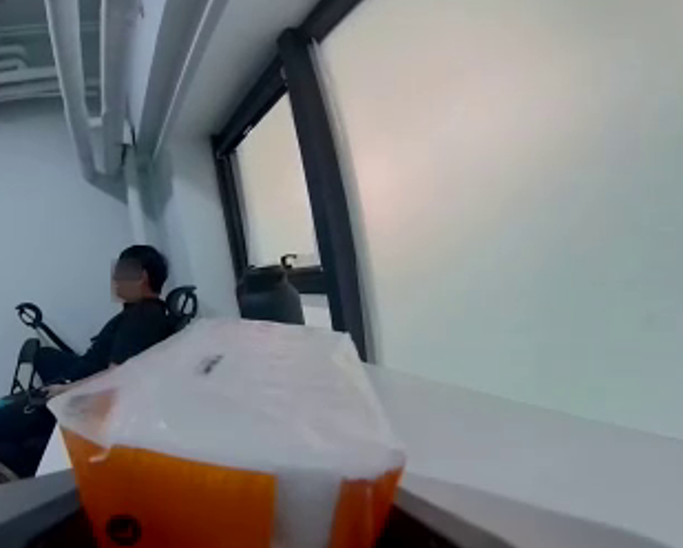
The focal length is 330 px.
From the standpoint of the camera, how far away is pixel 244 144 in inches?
65.02

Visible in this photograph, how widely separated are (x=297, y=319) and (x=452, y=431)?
404mm

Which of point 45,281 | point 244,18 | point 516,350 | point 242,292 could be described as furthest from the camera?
point 45,281

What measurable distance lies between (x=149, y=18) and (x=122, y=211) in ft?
5.937

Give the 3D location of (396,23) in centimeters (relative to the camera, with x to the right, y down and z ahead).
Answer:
(18.4, -69.0, 84.2)

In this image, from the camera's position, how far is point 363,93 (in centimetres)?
101.2

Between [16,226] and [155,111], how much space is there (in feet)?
5.095

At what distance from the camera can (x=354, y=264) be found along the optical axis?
117.5 cm

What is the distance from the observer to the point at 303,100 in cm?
108.6

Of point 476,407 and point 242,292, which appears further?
point 242,292

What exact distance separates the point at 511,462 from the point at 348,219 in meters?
0.939

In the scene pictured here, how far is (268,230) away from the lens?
164.6cm

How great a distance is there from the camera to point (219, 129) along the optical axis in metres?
1.741

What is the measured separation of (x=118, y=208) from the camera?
2333 millimetres

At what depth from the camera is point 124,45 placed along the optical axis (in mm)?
1016

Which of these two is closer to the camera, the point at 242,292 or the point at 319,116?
the point at 242,292

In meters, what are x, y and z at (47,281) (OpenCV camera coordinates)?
(-2.267, 0.021, 1.961)

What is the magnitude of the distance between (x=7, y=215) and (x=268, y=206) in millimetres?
2224

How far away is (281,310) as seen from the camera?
68.1 cm

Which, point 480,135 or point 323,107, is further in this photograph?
point 323,107

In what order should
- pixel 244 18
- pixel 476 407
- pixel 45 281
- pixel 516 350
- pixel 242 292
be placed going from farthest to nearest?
pixel 45 281, pixel 244 18, pixel 516 350, pixel 242 292, pixel 476 407

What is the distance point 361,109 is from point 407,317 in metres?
0.667

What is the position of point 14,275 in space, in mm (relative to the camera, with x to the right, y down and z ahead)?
(-2491, -43, 1798)
